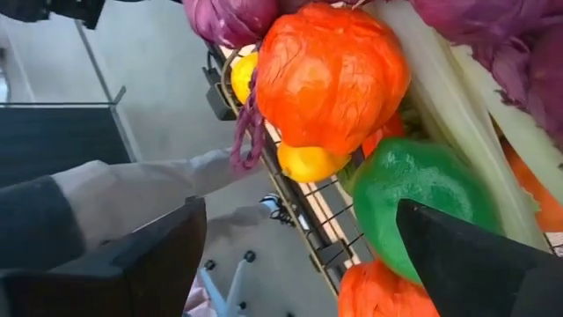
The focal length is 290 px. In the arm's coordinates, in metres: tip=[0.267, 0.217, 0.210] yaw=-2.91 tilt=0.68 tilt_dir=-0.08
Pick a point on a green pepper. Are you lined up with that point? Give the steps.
Green pepper: at (400, 176)
Where the gripper would land if it went straight down: (350, 188)
Offset right in the image ≈ 0.023 m
Offset up in the image ≈ 0.010 m
Image right, in the arm's axes = (cos(yaw), sin(yaw)) = (cos(-2.91), sin(-2.91)) = (-0.973, -0.230)
Image up, in the arm's axes = (-sin(yaw), cos(yaw)) = (0.230, -0.973)
Move = offset right × image right + offset up × image up = 0.023 × (-0.973, -0.230) + 0.010 × (0.230, -0.973) = (-0.020, -0.015) m
New position = tip + move = (0.267, 0.217) + (-0.020, -0.015) = (0.247, 0.202) m
Length of the move = √((-0.020)² + (-0.015)²) = 0.025 m
Lined up (within 0.02 m)? 0.025 ≥ 0.02, so no
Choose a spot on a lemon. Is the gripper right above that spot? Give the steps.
Lemon: at (307, 163)
Where the gripper would land if it went straight down: (350, 188)
Offset right in the image ≈ -0.060 m
Offset up in the image ≈ -0.001 m
Image right, in the arm's axes = (cos(yaw), sin(yaw)) = (cos(-2.91), sin(-2.91)) = (-0.973, -0.230)
Image up, in the arm's axes = (-sin(yaw), cos(yaw)) = (0.230, -0.973)
Move = offset right × image right + offset up × image up = -0.060 × (-0.973, -0.230) + (-0.001) × (0.230, -0.973) = (0.058, 0.015) m
New position = tip + move = (0.267, 0.217) + (0.058, 0.015) = (0.325, 0.232) m
Length of the move = √(0.058² + 0.015²) = 0.060 m
Lined up (within 0.02 m)? 0.060 ≥ 0.02, so no
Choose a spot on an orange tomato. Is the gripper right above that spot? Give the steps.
Orange tomato: at (330, 75)
Where the gripper would land if it went straight down: (350, 188)
Offset right in the image ≈ -0.003 m
Offset up in the image ≈ 0.052 m
Image right, in the arm's axes = (cos(yaw), sin(yaw)) = (cos(-2.91), sin(-2.91)) = (-0.973, -0.230)
Image up, in the arm's axes = (-sin(yaw), cos(yaw)) = (0.230, -0.973)
Move = offset right × image right + offset up × image up = -0.003 × (-0.973, -0.230) + 0.052 × (0.230, -0.973) = (0.015, -0.050) m
New position = tip + move = (0.267, 0.217) + (0.015, -0.050) = (0.282, 0.167) m
Length of the move = √(0.015² + (-0.050)²) = 0.052 m
Lined up (within 0.02 m)? 0.052 ≥ 0.02, so no
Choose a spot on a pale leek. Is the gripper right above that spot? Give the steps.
Pale leek: at (457, 88)
Where the gripper would land if it went straight down: (350, 188)
Offset right in the image ≈ 0.038 m
Offset up in the image ≈ 0.049 m
Image right, in the arm's axes = (cos(yaw), sin(yaw)) = (cos(-2.91), sin(-2.91)) = (-0.973, -0.230)
Image up, in the arm's axes = (-sin(yaw), cos(yaw)) = (0.230, -0.973)
Move = offset right × image right + offset up × image up = 0.038 × (-0.973, -0.230) + 0.049 × (0.230, -0.973) = (-0.026, -0.056) m
New position = tip + move = (0.267, 0.217) + (-0.026, -0.056) = (0.241, 0.161) m
Length of the move = √((-0.026)² + (-0.056)²) = 0.062 m
Lined up (within 0.02 m)? 0.062 ≥ 0.02, so no
